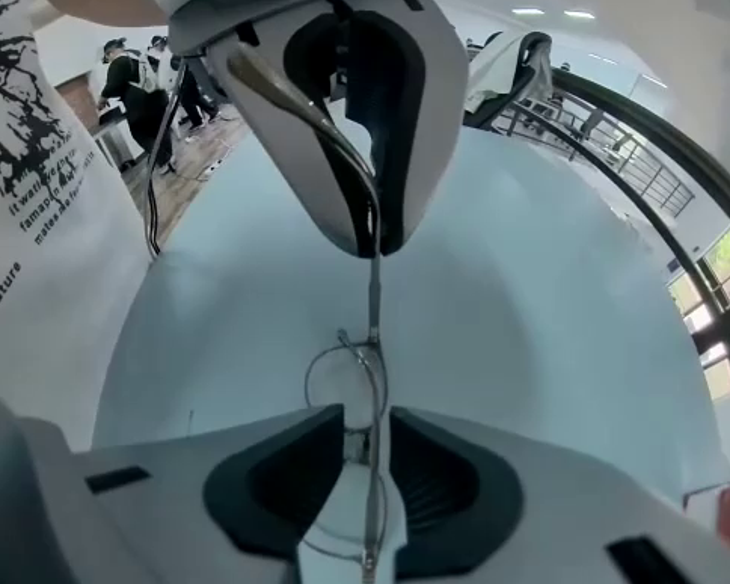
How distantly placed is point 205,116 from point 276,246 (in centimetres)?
337.8

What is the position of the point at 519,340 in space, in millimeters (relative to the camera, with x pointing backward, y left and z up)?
(-164, -129, -40)

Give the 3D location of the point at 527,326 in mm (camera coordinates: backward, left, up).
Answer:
(-172, -142, -30)

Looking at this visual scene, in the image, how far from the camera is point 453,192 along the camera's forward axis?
0.285 m

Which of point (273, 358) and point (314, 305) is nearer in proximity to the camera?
point (273, 358)

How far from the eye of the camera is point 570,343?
0.163 m

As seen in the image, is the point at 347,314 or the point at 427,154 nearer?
the point at 427,154

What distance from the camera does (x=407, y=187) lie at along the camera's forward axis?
2.77 inches

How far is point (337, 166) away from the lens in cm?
6.4

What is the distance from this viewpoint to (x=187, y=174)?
1.505 m

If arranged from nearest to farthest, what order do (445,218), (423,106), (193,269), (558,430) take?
1. (423,106)
2. (558,430)
3. (193,269)
4. (445,218)

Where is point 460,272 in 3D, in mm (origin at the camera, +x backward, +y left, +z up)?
(-202, -90, 19)

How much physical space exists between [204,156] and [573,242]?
100.64 inches

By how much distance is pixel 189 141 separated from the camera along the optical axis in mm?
1895

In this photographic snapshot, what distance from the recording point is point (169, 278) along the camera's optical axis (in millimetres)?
184

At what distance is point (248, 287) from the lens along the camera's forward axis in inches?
7.17

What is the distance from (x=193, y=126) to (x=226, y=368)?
348.7cm

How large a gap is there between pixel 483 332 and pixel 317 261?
15.4 cm

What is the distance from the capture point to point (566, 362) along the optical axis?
0.500ft

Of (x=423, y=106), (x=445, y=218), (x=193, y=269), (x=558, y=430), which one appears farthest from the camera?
(x=445, y=218)

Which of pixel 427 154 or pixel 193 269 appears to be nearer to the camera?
pixel 427 154

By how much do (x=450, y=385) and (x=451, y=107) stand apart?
0.154m

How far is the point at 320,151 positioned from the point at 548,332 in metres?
0.223
